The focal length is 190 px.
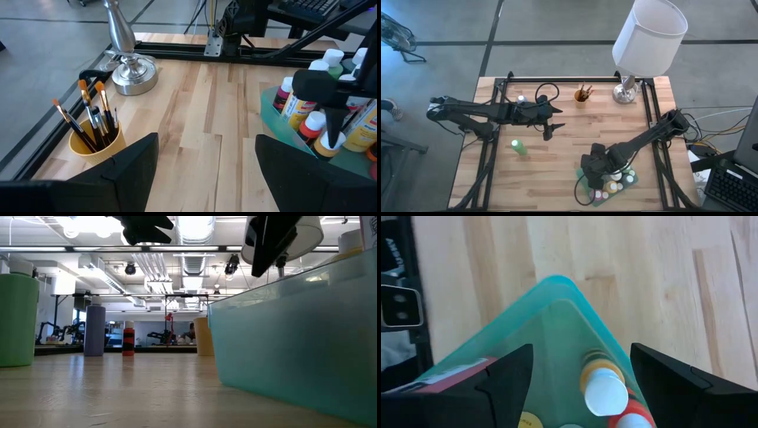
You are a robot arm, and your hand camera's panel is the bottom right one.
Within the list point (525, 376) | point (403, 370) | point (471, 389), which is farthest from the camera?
point (403, 370)

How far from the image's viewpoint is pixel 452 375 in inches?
5.79

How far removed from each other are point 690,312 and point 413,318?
1.006 feet

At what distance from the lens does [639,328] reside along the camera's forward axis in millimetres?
214

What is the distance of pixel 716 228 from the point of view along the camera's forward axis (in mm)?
209

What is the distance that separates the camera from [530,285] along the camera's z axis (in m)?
0.224

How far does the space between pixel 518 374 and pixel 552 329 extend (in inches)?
5.53

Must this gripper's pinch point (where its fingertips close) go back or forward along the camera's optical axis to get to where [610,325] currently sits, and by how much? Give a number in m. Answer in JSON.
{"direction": "forward", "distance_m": 0.107}

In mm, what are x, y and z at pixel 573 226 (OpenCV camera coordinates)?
(6, -108, 220)

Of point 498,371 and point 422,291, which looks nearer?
point 498,371

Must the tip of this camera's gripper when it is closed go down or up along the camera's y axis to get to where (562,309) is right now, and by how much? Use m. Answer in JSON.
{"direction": "up", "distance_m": 0.030}

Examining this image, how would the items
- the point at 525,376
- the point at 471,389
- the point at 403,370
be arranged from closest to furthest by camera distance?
the point at 471,389 < the point at 525,376 < the point at 403,370

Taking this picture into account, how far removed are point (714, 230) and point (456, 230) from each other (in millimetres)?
298

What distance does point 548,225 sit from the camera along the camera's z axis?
223 mm

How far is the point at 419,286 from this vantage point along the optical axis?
0.755 feet

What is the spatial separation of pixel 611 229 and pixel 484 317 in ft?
0.592

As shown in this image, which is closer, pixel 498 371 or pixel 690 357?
pixel 498 371

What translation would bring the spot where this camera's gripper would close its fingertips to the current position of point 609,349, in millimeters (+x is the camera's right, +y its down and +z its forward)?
(36, 14, 107)

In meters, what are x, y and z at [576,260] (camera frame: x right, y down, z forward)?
(0.010, -0.068, 0.220)

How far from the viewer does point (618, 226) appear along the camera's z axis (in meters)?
0.217

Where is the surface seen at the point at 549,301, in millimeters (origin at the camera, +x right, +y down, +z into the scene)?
(-22, -22, 218)

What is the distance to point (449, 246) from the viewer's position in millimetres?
231

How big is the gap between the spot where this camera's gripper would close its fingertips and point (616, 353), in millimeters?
110

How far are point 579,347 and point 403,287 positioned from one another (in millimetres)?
215

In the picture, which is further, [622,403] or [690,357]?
[690,357]

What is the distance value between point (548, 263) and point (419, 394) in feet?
0.667

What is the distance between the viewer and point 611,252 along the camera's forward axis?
0.217 metres
